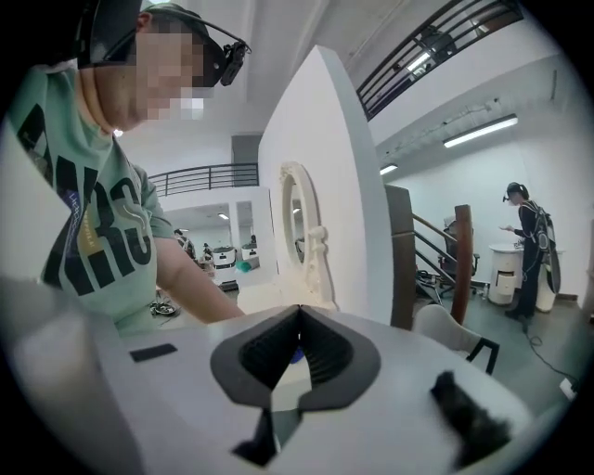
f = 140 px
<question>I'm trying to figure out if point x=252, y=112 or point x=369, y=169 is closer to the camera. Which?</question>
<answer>point x=369, y=169</answer>
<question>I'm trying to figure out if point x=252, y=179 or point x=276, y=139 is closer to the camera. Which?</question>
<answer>point x=276, y=139</answer>
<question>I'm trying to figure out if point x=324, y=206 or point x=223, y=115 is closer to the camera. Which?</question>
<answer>point x=324, y=206</answer>
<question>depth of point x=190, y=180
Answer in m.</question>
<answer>3.67</answer>
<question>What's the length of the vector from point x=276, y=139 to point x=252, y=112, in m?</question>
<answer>4.54</answer>
